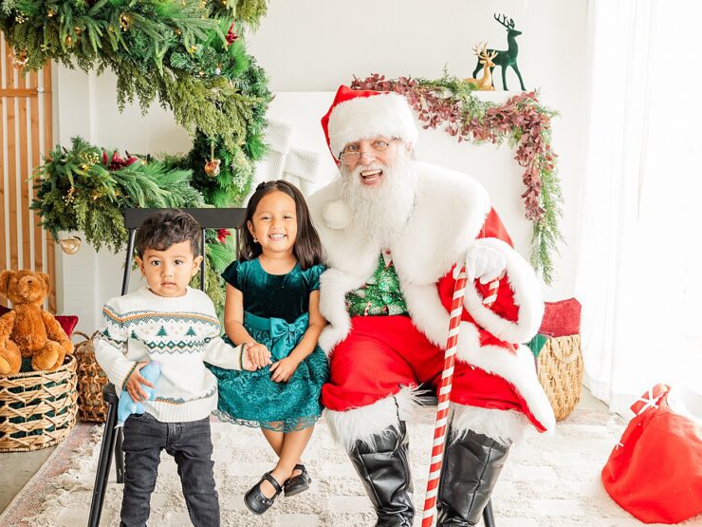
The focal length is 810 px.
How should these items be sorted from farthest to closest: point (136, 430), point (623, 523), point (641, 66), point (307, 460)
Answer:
point (641, 66), point (307, 460), point (623, 523), point (136, 430)

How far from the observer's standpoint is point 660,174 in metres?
3.38

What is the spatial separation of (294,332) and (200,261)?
1.07 ft

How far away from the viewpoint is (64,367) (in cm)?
311

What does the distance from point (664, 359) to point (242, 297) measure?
190 centimetres

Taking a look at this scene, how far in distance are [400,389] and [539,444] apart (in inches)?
48.8

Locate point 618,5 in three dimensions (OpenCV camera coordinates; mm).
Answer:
(1220, -1178, 3804)

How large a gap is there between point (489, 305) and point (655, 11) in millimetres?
1856

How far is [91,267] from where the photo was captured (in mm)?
4117

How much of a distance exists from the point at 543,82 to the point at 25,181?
2.78m

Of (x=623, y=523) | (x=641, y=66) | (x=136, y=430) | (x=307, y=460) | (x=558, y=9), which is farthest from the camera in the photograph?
(x=558, y=9)

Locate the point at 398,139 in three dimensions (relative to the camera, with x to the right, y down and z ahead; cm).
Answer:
(13, -35, 231)

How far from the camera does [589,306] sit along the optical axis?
4.08m

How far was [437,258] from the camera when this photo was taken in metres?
2.21

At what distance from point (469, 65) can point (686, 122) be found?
1.31 meters

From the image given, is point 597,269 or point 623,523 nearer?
point 623,523

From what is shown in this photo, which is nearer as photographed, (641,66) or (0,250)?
(641,66)

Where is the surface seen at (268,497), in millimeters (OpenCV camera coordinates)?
(-215, 610, 2114)

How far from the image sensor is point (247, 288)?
7.35ft

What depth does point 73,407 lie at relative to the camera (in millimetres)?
3225

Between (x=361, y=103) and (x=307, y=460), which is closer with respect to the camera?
(x=361, y=103)

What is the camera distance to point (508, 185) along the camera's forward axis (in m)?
4.18

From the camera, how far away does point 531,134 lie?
13.4 feet
